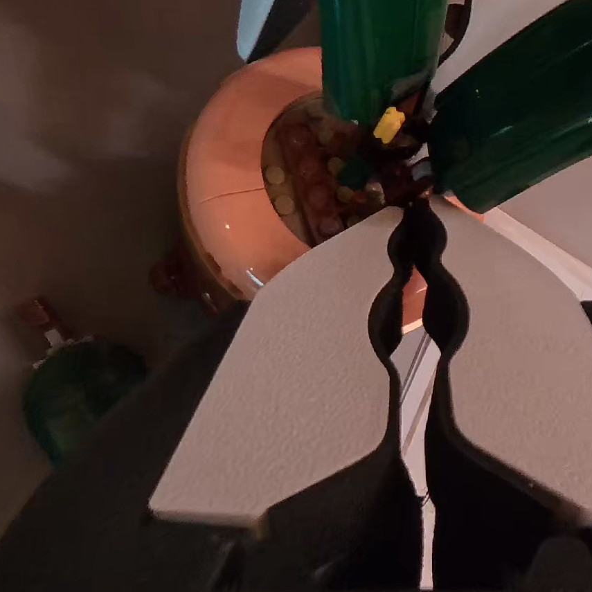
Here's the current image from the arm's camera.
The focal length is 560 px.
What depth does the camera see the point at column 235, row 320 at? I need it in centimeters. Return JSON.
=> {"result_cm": 9.6}
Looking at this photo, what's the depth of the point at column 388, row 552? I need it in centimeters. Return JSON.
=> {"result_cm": 18.4}
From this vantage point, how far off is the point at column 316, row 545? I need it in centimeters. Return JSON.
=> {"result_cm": 7.2}
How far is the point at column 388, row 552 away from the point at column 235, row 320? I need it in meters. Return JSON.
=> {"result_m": 0.125}
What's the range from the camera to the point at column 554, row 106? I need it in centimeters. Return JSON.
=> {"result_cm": 9.0}
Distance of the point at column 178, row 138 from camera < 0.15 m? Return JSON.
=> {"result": false}
